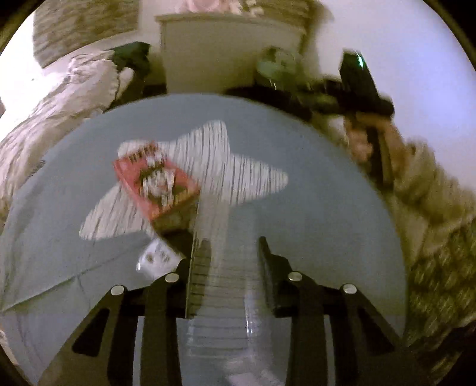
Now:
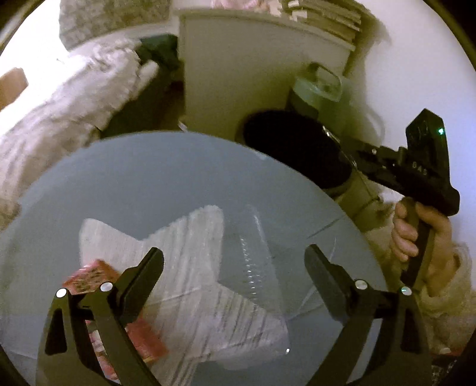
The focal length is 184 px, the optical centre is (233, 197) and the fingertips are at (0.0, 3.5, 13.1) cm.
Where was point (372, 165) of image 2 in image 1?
[314, 97]
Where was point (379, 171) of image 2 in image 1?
[318, 97]
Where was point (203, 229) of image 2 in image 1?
[213, 131]
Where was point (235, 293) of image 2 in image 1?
[245, 157]
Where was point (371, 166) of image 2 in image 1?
[313, 98]
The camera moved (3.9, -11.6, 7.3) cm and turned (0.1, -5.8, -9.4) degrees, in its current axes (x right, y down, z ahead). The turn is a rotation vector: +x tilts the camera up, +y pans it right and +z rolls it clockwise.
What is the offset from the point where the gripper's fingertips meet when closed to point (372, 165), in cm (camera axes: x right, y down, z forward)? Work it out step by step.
Match in image 1: (314, 97)
Lens distortion: too large to triangulate
Estimated depth: about 19.3 cm
Right of the camera: about 18.8 cm
Down from the camera: about -4.4 cm
From the fingertips = (right, down, depth) - fingertips = (18.8, -4.4, 19.3) - (0.0, 3.5, 13.1) = (18.8, -7.9, 6.2) cm
Between the fingers? no
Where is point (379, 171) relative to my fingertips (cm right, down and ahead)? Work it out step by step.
Match in image 1: (318, 97)
Lens distortion: too large to triangulate
Estimated depth: about 19.1 cm
Right of the camera: about 20.0 cm
Down from the camera: about -3.6 cm
From the fingertips = (right, down, depth) - fingertips = (20.0, -3.6, 19.1) - (0.0, 3.5, 13.1) = (20.0, -7.1, 6.0) cm
Between the fingers? no
